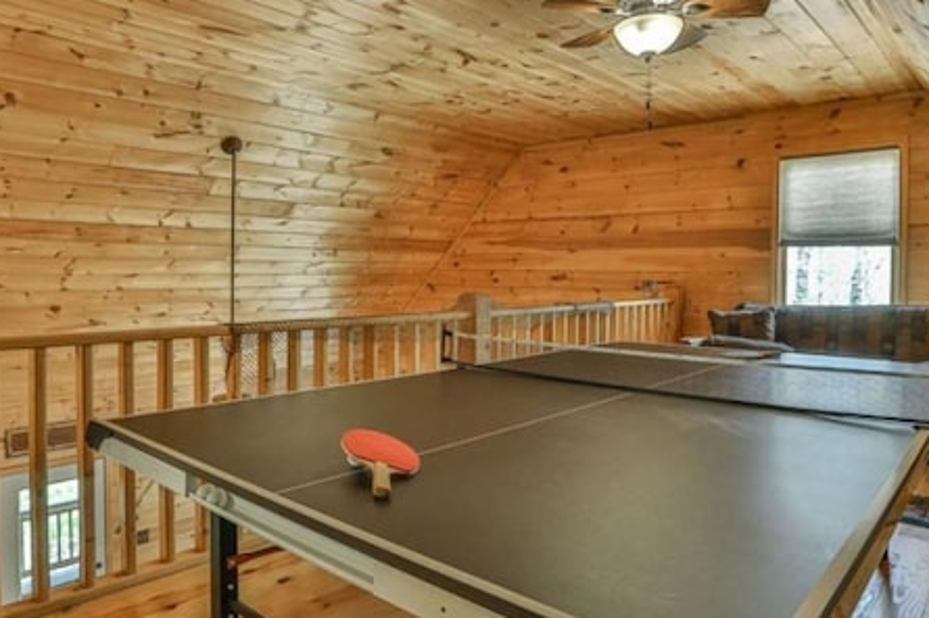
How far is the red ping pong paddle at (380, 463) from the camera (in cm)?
123.9
